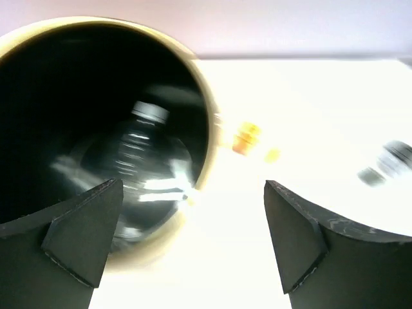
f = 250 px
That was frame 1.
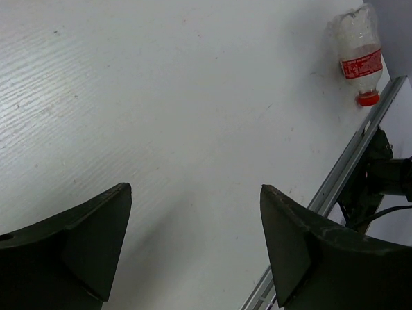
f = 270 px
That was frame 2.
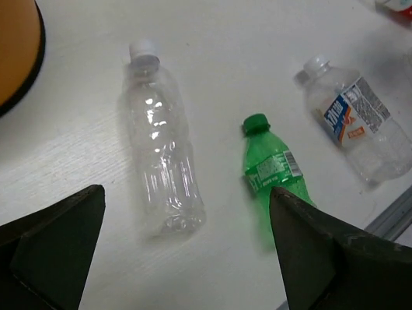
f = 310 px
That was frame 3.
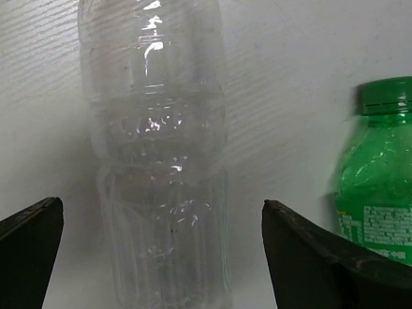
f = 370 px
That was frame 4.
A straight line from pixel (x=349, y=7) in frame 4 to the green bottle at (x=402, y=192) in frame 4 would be 0.10 m long.
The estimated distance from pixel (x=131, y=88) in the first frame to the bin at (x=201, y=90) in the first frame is 0.12 m.
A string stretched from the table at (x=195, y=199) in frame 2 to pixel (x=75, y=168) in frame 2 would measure 0.12 m.
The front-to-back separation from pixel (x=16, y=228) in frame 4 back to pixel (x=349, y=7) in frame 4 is 0.11 m.
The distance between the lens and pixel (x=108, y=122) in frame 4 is 0.20 m.
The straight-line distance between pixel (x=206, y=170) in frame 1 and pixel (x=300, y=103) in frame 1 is 0.41 m.
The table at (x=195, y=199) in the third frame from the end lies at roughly 0.29 m from the camera.
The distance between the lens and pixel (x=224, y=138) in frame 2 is 0.32 m.
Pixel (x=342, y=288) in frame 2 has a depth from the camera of 0.06 m.
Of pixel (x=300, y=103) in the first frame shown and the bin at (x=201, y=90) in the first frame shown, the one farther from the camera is pixel (x=300, y=103) in the first frame shown.
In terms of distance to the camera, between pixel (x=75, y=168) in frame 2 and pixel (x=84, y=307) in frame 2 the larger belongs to pixel (x=75, y=168) in frame 2.
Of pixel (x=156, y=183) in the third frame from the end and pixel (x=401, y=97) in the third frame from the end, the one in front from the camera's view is pixel (x=156, y=183) in the third frame from the end.
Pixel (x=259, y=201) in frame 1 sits 0.48 m from the camera.
